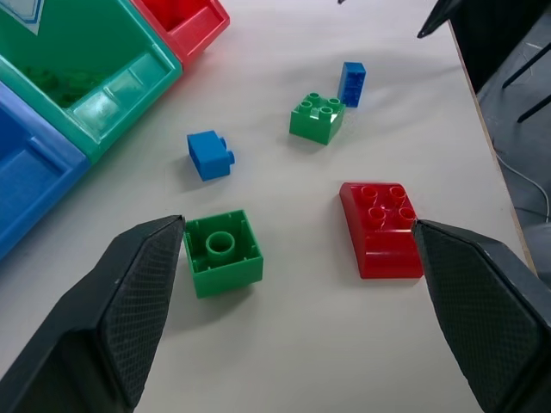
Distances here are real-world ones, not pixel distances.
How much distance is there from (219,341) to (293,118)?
0.164 meters

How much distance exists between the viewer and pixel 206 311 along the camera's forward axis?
0.509 feet

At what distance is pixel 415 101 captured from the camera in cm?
29.2

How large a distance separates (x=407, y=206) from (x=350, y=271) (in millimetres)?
47

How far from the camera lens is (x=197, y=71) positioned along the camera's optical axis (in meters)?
0.310

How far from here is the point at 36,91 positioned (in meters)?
0.167

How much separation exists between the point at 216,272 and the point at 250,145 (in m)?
0.119

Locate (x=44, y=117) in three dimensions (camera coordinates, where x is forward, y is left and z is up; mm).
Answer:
(167, 114, 45)

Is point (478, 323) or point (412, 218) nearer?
point (478, 323)

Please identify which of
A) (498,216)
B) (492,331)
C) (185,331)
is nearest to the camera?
(492,331)

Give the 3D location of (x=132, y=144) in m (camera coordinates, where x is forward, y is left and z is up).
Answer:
(0.235, 0.099, 0.044)

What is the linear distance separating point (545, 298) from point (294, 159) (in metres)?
0.183

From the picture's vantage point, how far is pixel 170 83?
249 mm

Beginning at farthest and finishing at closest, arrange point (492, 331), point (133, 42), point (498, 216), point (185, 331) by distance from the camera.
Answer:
point (133, 42) → point (498, 216) → point (185, 331) → point (492, 331)

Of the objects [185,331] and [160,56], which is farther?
[160,56]

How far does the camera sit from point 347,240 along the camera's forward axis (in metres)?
0.188

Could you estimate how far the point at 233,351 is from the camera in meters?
0.143

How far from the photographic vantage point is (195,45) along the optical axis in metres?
0.288

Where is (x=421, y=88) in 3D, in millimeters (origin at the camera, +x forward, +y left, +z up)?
(308, -134, 110)

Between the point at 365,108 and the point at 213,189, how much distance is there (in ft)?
0.496

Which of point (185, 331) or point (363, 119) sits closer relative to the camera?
point (185, 331)

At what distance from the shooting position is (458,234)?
3.24 inches

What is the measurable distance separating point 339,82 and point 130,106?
18.5 cm
